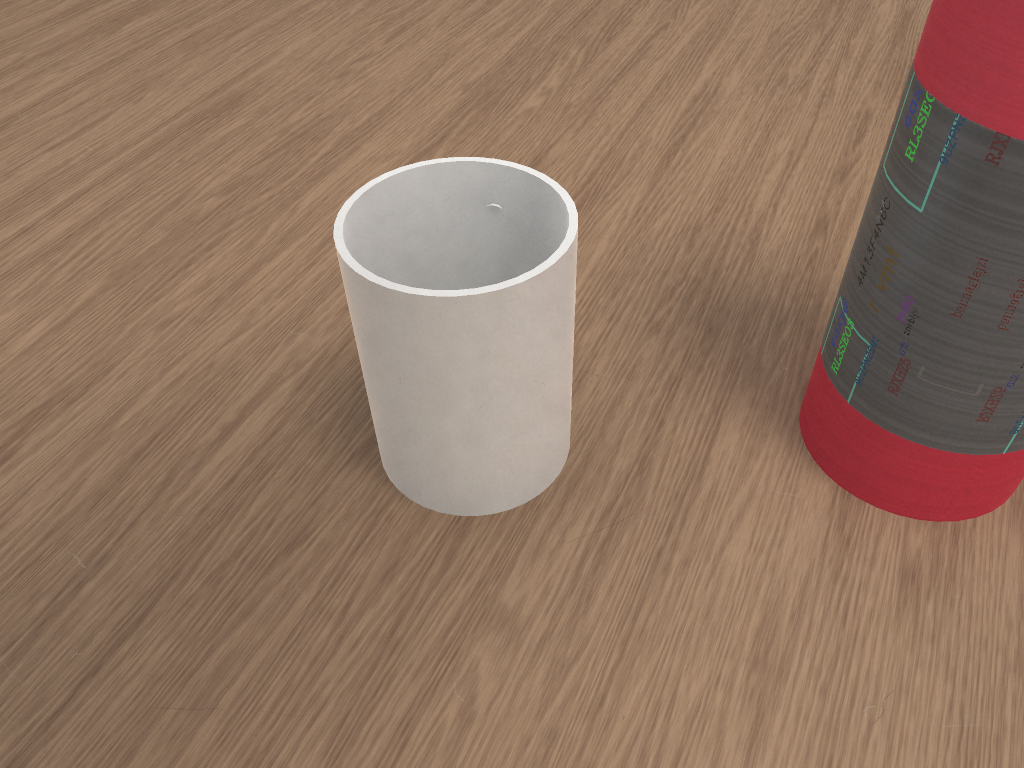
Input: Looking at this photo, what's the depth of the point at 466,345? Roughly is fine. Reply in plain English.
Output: 26 centimeters or so.
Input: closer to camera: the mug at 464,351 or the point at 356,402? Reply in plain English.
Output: The nearer one is the mug at 464,351.
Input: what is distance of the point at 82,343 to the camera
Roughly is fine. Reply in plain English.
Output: I'd say 40 centimeters.
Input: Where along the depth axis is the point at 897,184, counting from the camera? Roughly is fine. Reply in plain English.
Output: It's 26 centimeters away.
